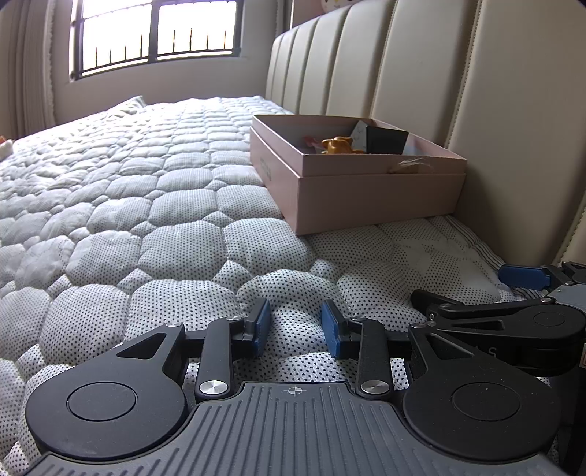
Of the spot at pixel (488, 286) and the spot at pixel (152, 90), which sits deeper in the scene?

spot at pixel (152, 90)

depth from camera for the spot at pixel (191, 73)
(in m) Round it.

1.7

Report the depth value at the spot at pixel (244, 72). (in m) Round it.

1.8

What is the Euclidean distance between the spot at pixel (152, 90) and the spot at pixel (142, 47) in m? Round it.

0.4

How far from the camera would you say the spot at pixel (76, 235) is in m? Round it.

0.2

Say the depth of the spot at pixel (142, 47). (in m) Round it.

1.4

The spot at pixel (244, 72) from the spot at pixel (488, 286), distance in m? Round it.

2.2

How far is the spot at pixel (168, 52) from where the picture was taken in m? Round it.

1.6

